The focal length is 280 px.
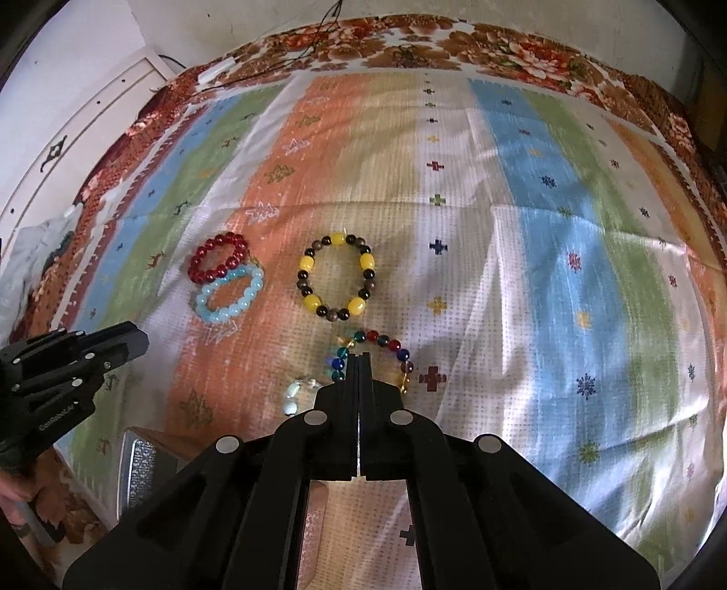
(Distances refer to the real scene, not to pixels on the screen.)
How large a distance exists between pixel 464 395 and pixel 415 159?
257 millimetres

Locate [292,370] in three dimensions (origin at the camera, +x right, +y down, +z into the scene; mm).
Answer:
(-55, 57, 209)

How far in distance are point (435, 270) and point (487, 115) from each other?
312mm

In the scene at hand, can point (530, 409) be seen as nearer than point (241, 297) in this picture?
Yes

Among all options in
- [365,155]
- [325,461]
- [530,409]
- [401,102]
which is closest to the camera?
[325,461]

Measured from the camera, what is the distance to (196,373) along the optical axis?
216 millimetres

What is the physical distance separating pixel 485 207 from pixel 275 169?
260 millimetres

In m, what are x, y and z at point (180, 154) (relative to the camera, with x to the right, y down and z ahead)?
(-0.356, -0.279, 0.407)

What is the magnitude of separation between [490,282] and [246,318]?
21.3 cm

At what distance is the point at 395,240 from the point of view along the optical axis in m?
0.247

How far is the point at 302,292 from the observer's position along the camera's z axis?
0.234 m

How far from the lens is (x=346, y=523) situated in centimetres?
14.7

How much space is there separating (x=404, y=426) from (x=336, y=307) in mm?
158

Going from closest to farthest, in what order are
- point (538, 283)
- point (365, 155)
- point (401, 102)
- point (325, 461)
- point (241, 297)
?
point (325, 461) → point (538, 283) → point (241, 297) → point (365, 155) → point (401, 102)

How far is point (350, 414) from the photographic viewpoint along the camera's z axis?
8.5cm

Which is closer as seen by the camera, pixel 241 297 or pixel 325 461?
pixel 325 461

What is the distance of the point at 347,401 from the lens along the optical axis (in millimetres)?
92

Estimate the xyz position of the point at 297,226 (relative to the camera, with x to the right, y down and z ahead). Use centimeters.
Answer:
(-6.6, -7.3, 27.4)

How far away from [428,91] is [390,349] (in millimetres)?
444

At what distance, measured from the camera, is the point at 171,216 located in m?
0.318

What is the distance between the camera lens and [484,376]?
186 millimetres

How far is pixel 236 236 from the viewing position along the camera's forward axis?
10.75 inches
